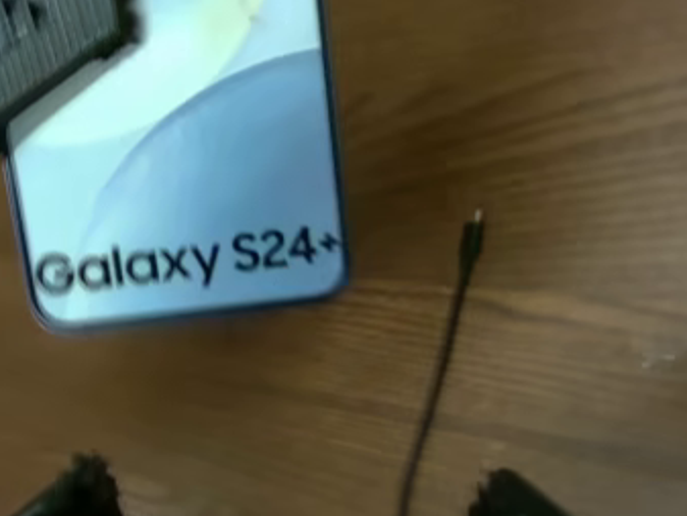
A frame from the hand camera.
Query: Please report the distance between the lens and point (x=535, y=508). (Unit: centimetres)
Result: 7.9
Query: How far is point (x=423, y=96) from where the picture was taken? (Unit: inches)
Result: 15.9
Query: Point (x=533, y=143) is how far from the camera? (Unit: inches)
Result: 14.4
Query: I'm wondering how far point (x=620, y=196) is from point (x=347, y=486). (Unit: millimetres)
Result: 231
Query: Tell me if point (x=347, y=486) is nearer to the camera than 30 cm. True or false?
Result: false
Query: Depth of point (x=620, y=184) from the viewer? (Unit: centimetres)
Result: 33.9
